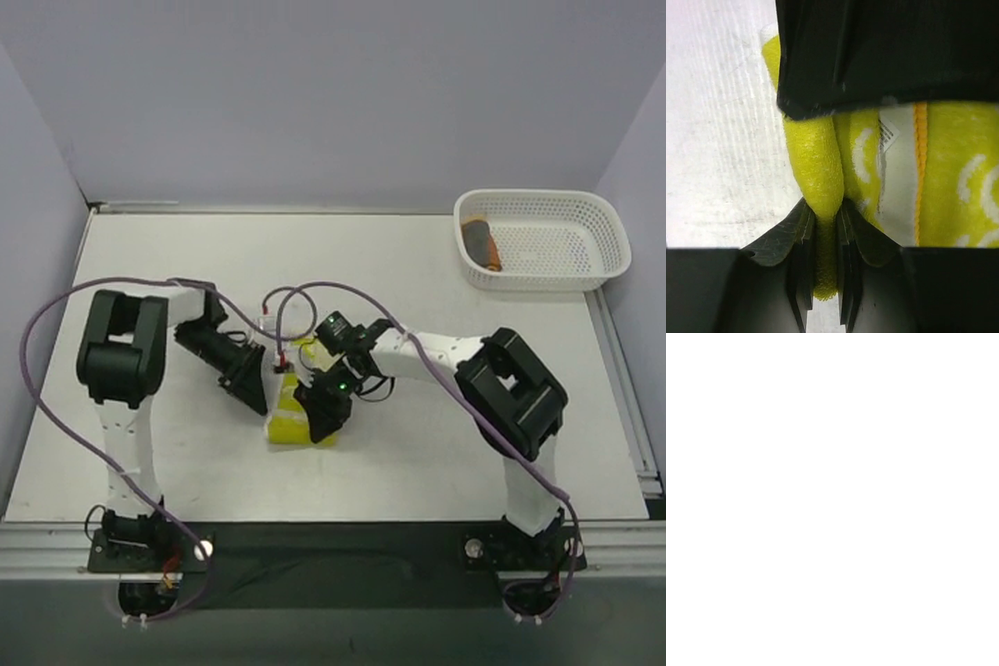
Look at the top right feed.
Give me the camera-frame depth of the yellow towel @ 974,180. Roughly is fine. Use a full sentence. Looking through the camera, the yellow towel @ 974,180 is about 5 inches away.
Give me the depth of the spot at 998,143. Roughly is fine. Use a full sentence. Looking through the camera, the spot at 998,143 is about 5 inches away.
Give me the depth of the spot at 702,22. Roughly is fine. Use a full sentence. Looking through the camera, the spot at 702,22 is about 6 inches away.
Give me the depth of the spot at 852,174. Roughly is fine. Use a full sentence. Looking through the camera, the spot at 852,174 is about 5 inches away.
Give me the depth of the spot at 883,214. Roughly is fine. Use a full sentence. Looking through the camera, the spot at 883,214 is about 6 inches away.
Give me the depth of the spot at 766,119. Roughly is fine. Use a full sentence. Looking through the camera, the spot at 766,119 is about 6 inches away.
